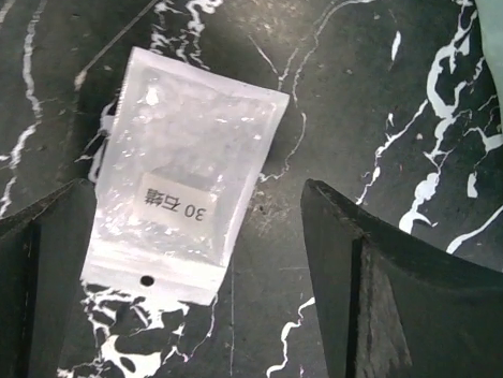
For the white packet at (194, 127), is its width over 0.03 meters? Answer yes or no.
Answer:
Yes
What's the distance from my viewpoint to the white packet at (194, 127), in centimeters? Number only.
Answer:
17.5
